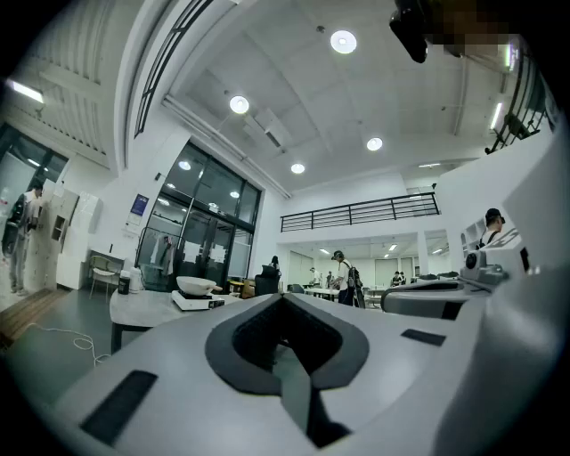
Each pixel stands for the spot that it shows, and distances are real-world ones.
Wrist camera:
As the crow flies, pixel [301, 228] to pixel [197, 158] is 4.43 meters.
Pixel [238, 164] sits 4.35 meters from the camera.
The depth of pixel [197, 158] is 3.49 meters.
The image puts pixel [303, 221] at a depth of 5.35 meters.
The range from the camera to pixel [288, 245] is 5.75 meters.
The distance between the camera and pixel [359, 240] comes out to 4.20 meters.
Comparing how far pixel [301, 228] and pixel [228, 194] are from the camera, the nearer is pixel [228, 194].
